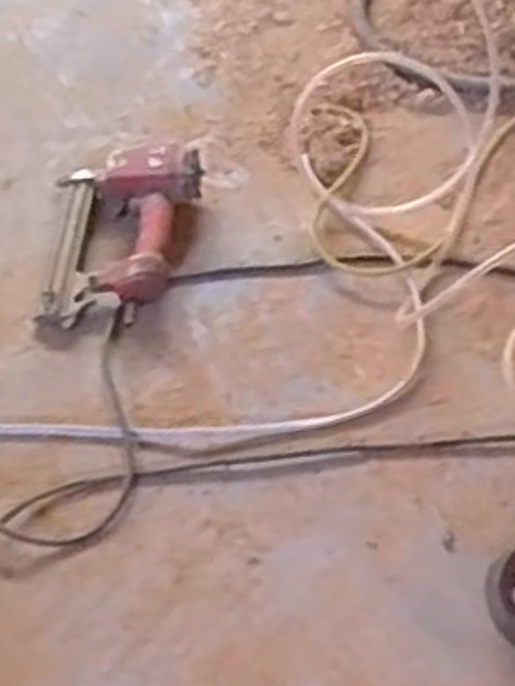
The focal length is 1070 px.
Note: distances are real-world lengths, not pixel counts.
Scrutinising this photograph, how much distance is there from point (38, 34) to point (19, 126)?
17.2 centimetres

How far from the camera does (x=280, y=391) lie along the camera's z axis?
3.675ft

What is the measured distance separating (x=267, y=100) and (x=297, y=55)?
0.306 feet

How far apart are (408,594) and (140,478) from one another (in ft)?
0.908

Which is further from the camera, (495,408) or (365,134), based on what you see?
(365,134)

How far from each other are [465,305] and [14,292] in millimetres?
496

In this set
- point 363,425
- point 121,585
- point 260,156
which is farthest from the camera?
point 260,156

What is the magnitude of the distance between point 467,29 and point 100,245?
0.582 meters

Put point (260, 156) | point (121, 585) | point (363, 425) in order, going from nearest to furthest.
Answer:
1. point (121, 585)
2. point (363, 425)
3. point (260, 156)

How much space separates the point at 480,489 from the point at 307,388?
201mm

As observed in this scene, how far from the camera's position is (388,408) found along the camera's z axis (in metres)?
1.108

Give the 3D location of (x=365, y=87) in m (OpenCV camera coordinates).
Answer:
(0.137, -0.324, 1.346)

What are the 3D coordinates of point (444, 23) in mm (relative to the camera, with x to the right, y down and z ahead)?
(251, -429, 1425)

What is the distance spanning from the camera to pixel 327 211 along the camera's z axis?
1247 mm

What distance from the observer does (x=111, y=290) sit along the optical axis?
3.778 feet

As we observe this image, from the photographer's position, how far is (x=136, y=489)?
1046 mm

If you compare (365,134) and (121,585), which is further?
(365,134)

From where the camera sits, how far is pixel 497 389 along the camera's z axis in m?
1.116

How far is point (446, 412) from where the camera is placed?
1.106 meters

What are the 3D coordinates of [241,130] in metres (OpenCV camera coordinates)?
(-0.020, -0.266, 1.325)

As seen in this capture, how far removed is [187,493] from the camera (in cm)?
104.9

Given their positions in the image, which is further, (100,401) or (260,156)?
(260,156)

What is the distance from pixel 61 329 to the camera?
1.141m
